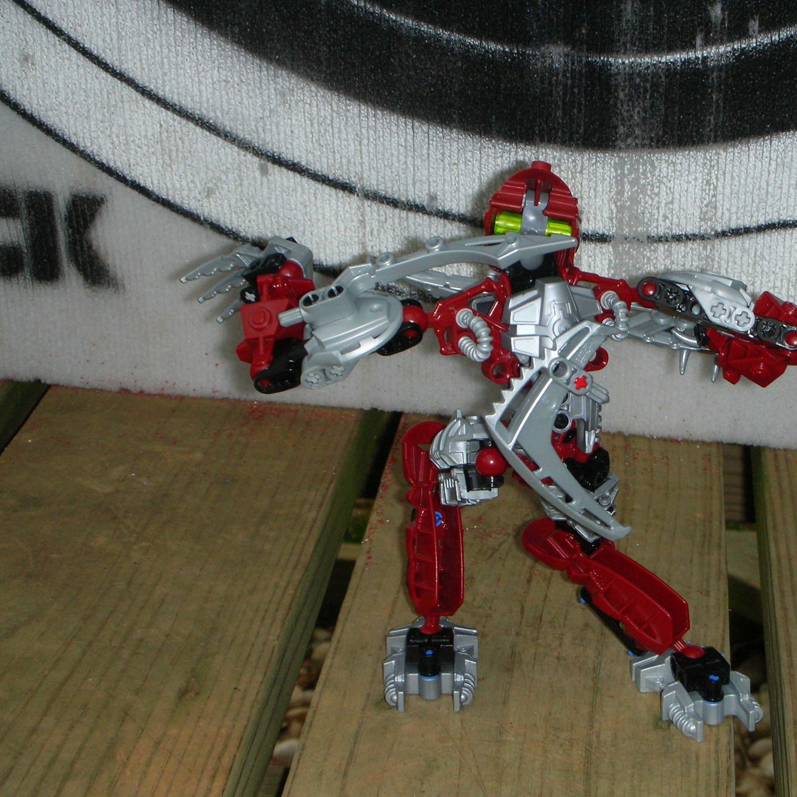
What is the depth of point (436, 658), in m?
0.769
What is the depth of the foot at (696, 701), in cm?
76.1
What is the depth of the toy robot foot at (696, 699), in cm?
76.1
